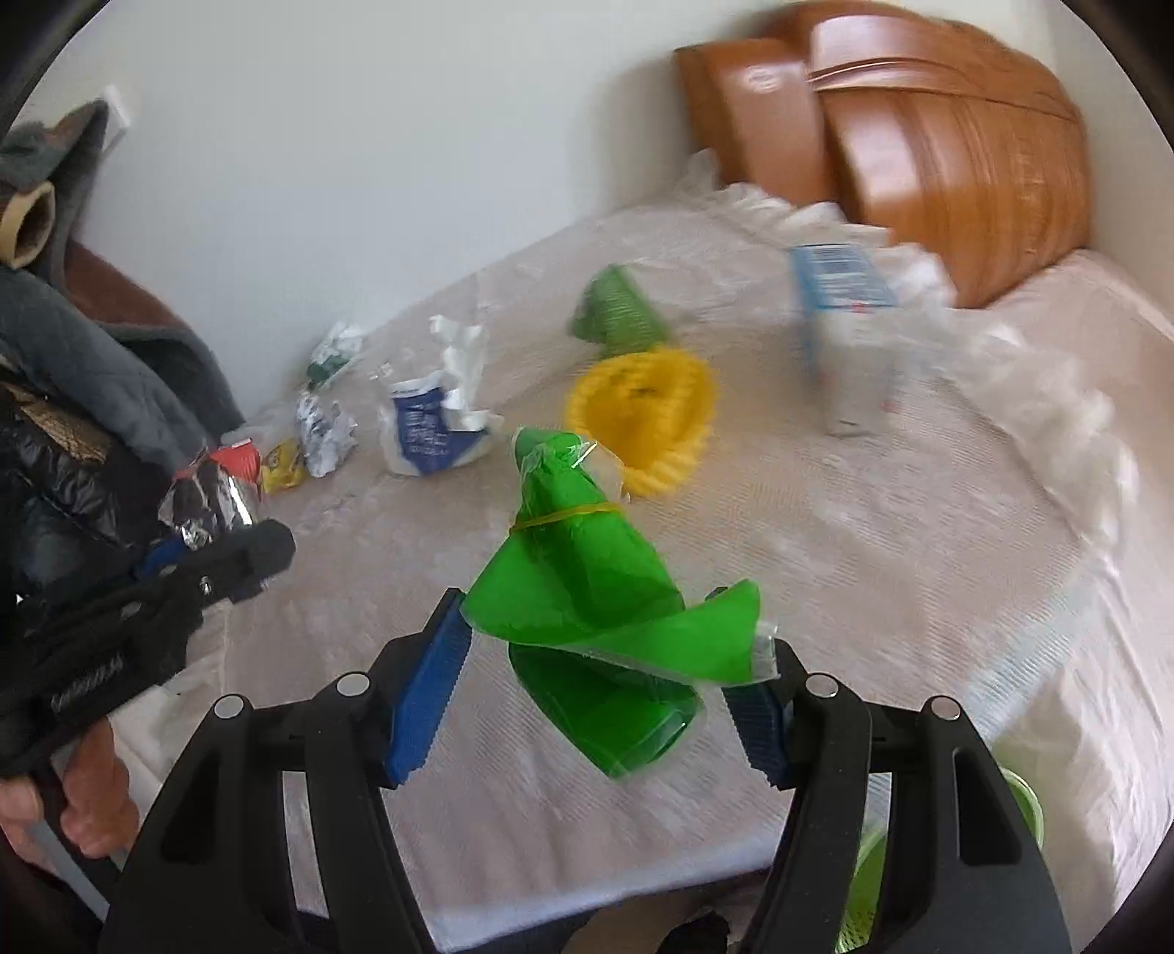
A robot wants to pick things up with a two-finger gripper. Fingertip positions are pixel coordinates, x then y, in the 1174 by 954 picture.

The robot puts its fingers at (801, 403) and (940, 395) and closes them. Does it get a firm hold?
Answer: No

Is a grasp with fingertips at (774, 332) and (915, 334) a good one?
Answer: Yes

